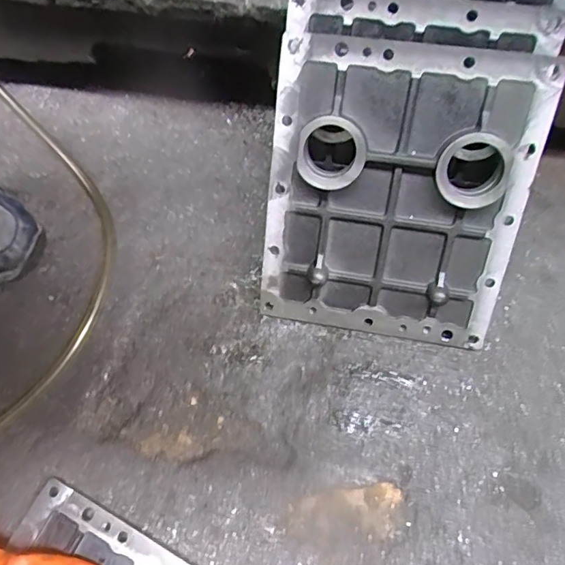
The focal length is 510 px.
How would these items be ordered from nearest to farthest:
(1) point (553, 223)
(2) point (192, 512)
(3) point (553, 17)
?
(3) point (553, 17) → (2) point (192, 512) → (1) point (553, 223)

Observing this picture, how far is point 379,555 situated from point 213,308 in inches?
10.93

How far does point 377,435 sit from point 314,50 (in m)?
0.344

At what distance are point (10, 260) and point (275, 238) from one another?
0.281 metres

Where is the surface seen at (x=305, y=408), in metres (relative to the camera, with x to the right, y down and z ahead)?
(0.022, 0.122, 0.492)

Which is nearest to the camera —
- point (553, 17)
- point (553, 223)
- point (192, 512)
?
point (553, 17)

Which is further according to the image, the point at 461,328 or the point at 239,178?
the point at 239,178

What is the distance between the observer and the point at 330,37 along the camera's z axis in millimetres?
426

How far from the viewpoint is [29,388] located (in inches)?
19.80

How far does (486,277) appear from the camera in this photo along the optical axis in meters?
0.477

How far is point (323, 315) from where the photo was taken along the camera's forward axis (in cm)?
51.2

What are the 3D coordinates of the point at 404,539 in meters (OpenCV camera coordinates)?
(0.106, 0.222, 0.441)

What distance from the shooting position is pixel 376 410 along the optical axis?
484 mm

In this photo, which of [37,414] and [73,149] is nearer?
[37,414]

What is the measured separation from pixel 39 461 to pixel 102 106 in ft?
1.375

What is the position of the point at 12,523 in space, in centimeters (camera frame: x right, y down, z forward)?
(-24.2, 21.6, 45.4)

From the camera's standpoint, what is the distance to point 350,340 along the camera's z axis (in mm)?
508

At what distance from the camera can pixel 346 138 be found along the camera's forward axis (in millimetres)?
456

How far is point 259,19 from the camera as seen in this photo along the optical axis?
48.4 cm

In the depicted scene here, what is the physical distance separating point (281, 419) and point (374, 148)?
265 mm

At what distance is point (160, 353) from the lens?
1.693ft

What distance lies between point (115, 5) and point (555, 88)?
1.342 ft

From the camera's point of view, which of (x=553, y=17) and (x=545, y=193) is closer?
(x=553, y=17)
